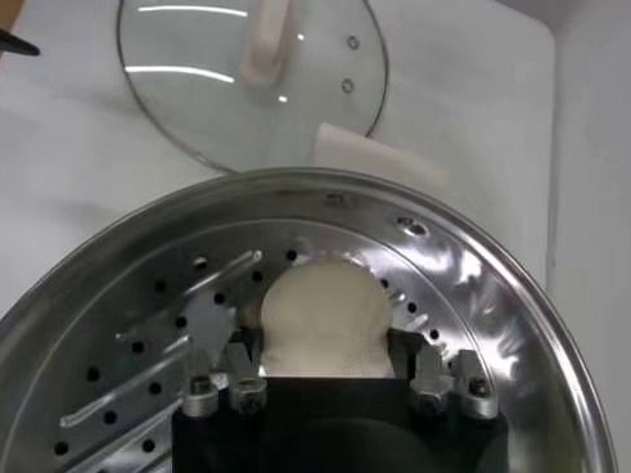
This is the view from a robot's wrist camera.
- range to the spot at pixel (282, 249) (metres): 0.26
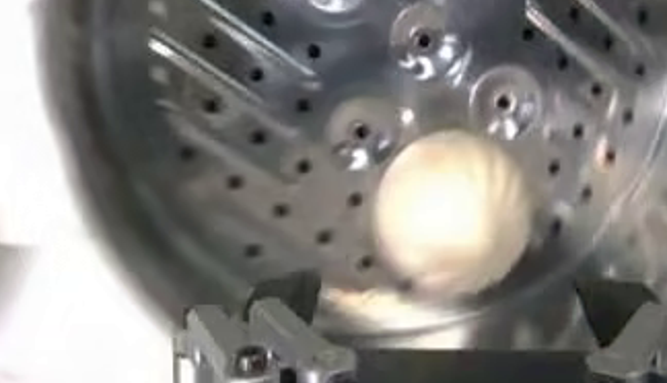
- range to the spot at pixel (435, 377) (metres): 0.16
